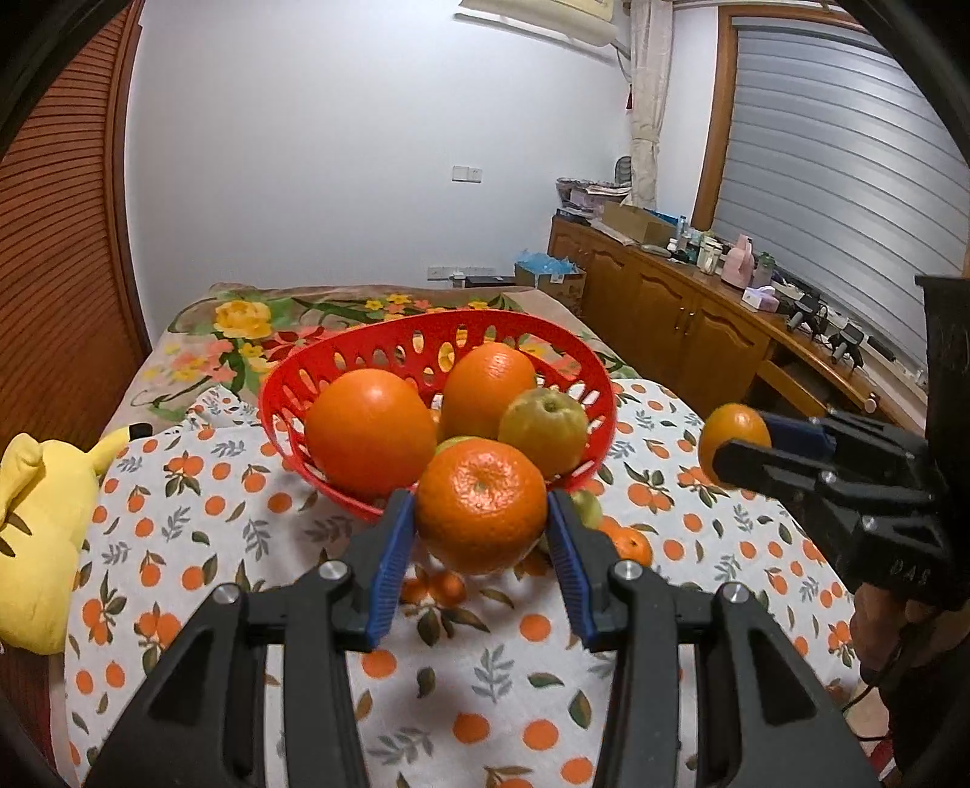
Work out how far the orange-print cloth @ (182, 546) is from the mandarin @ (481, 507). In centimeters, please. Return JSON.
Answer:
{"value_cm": 26.2}
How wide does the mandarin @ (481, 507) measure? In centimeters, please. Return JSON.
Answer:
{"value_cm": 4.1}
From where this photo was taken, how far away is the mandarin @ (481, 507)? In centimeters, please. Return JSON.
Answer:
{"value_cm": 10.6}
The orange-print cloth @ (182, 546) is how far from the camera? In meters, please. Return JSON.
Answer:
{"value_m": 0.202}
